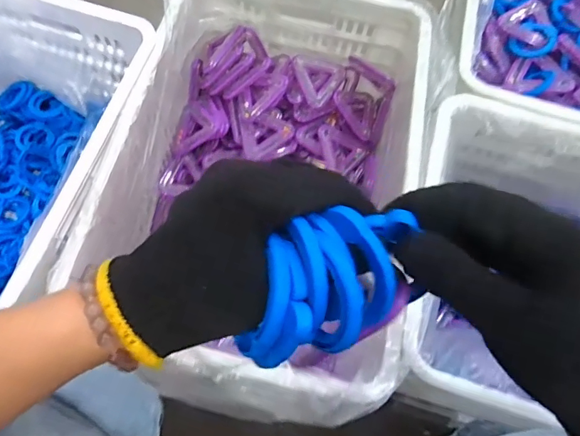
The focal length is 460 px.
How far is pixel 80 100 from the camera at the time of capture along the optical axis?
719 millimetres

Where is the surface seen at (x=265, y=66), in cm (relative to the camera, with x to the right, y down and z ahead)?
(-4.1, -24.4, 72.2)

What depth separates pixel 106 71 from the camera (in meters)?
0.72

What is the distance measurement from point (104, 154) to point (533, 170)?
22.80 inches

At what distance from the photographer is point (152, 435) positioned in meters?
0.38

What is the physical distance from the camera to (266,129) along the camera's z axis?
76.3cm

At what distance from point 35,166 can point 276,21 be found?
19.20 inches

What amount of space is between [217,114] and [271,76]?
0.11 m

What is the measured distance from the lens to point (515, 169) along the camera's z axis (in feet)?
2.19

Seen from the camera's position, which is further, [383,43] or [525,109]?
[383,43]

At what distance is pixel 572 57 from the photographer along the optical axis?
70.4cm

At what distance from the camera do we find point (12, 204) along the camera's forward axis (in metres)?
0.78

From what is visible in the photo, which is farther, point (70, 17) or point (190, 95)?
point (190, 95)

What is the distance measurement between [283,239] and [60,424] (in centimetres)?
21.6

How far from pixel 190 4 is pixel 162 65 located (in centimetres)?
12.7

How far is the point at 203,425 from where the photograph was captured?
67.7 centimetres

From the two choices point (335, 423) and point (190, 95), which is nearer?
point (335, 423)

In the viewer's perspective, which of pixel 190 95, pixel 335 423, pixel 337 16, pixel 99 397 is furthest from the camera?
pixel 190 95

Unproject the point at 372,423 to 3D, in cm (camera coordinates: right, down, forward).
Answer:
(12.7, 32.0, 74.1)

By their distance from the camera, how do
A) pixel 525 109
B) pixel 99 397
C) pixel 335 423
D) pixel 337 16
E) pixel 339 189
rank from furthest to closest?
pixel 337 16
pixel 525 109
pixel 335 423
pixel 99 397
pixel 339 189

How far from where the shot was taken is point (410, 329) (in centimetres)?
48.0

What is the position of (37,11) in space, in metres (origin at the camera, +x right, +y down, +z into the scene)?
(-0.366, -0.298, 0.625)

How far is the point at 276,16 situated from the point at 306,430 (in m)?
0.64
